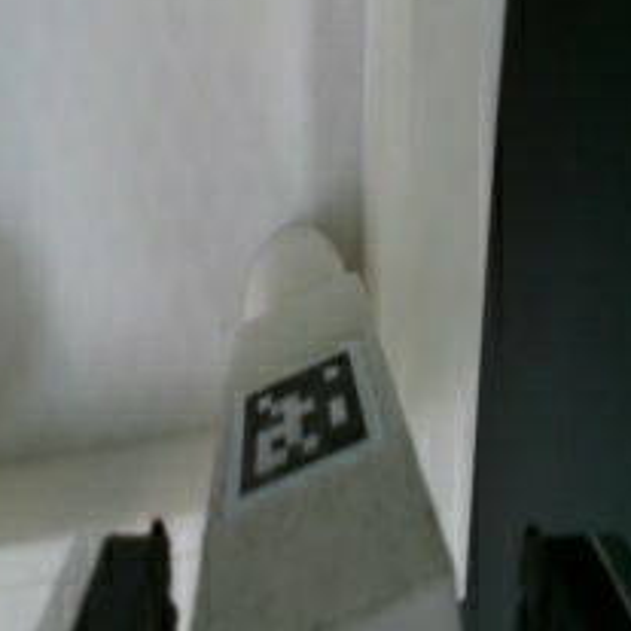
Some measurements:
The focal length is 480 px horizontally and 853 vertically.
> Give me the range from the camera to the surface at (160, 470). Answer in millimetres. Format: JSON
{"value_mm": 140}
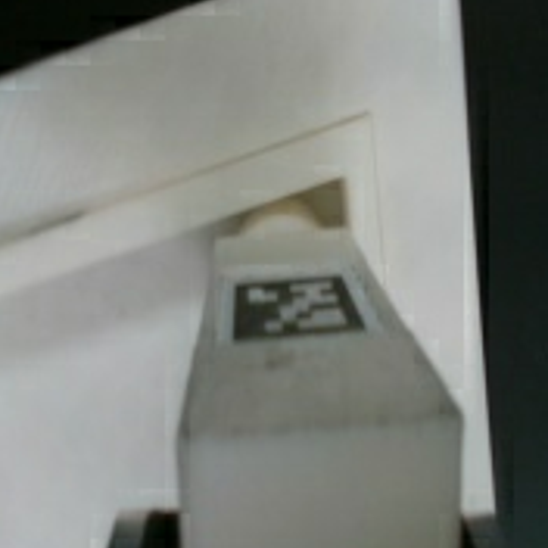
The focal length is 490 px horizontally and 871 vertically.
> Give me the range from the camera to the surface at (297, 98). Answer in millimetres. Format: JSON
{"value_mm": 111}
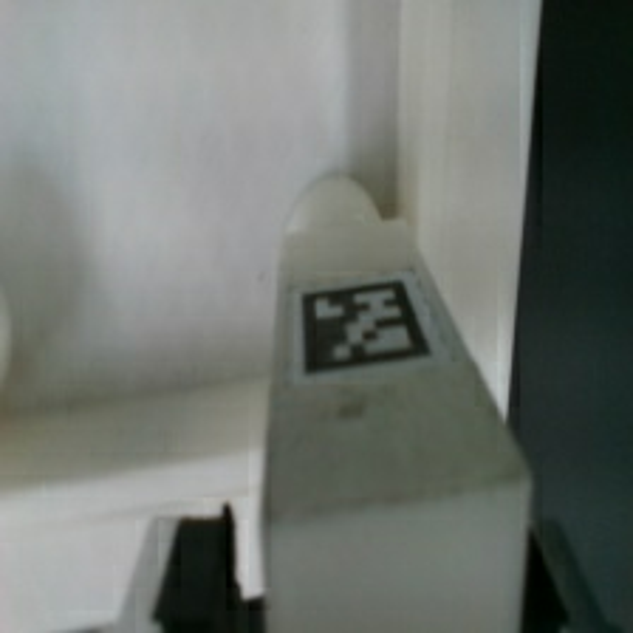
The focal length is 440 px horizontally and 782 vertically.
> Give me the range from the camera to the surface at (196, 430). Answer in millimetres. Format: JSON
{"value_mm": 128}
